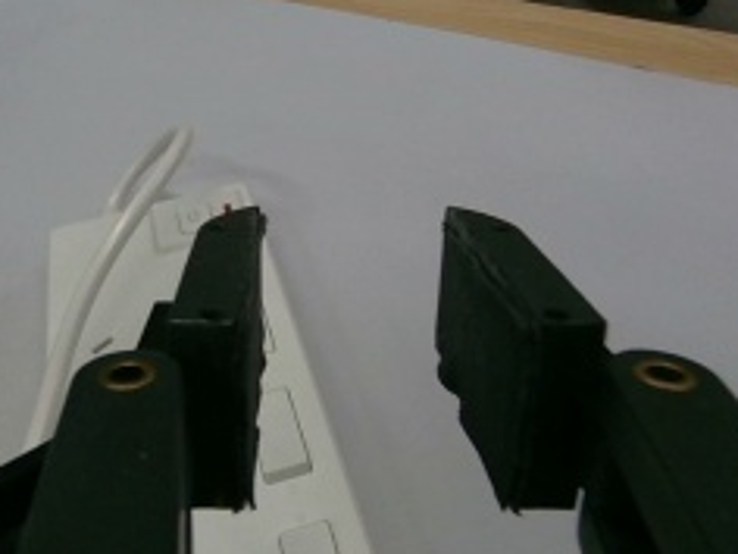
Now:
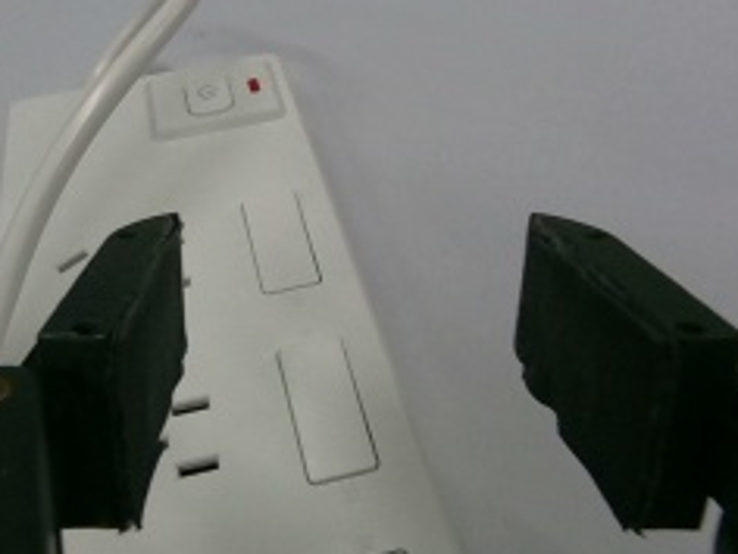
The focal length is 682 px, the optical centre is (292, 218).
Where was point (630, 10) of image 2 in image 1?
[520, 126]
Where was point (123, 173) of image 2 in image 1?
[135, 280]
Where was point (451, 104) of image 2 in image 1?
[381, 210]
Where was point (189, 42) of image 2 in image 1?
[181, 171]
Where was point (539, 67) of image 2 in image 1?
[448, 176]
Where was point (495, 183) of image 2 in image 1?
[411, 269]
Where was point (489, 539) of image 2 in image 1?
[397, 522]
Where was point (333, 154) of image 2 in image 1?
[291, 255]
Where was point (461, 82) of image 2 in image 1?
[389, 192]
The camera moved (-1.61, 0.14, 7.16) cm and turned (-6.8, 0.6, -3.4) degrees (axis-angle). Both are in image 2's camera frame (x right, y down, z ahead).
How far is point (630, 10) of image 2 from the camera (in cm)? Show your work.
Same point in image 1: (520, 126)
Lens distortion: small
Without the rotation = (520, 126) rotated by (6.8, -0.6, 3.4) degrees = (525, 56)
Shift in x = 525 − 630 = -105 px
Pixels from centre = 525 − 292 = 233 px
Depth = (focal length × move right − pixels from centre × move ahead) / shift = (682 × (-1.61) − 233 × 7.16) / (-105) = (-1098.02 − 1668.28) / (-105) = -2766.3 / (-105) = 26.3 cm
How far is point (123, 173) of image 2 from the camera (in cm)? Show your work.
Same point in image 1: (135, 280)
Lens distortion: small
Without the rotation = (135, 280) rotated by (6.8, -0.6, 3.4) degrees = (127, 189)
Shift in y = 189 − 173 = 16 px
Pixels from centre = 189 − 218 = -29 px
Depth = (focal length × move down − pixels from centre × move ahead) / shift = (682 × 0.14 − (-29) × 7.16) / 16 = (95.48 − (-207.64)) / 16 = 303.12 / 16 = 18.9 cm
